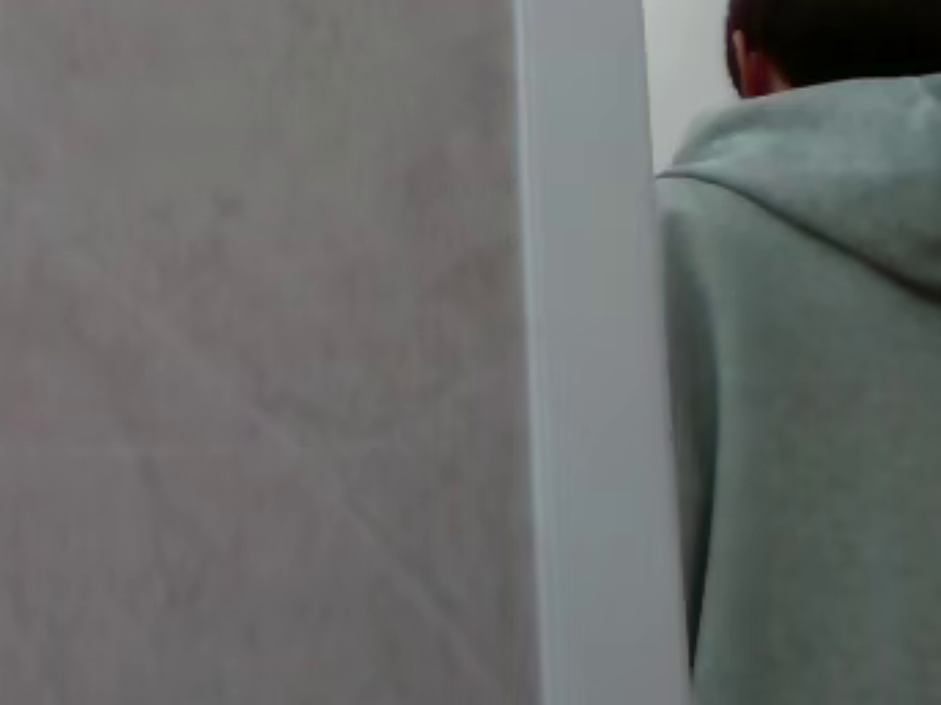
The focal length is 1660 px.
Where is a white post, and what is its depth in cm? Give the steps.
Position in the image: (569, 171)
Edge pixels: (514, 143), (648, 137)
Size in the image = √((648 − 514)² + (143 − 137)²) = 134 px
Physical size ≈ 6.2 cm
Distance = focal length × physical size / size in the image = 1660 × 6.2 / 134 = 76.8 cm
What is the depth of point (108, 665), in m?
0.617
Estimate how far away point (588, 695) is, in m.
0.646
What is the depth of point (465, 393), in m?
0.687
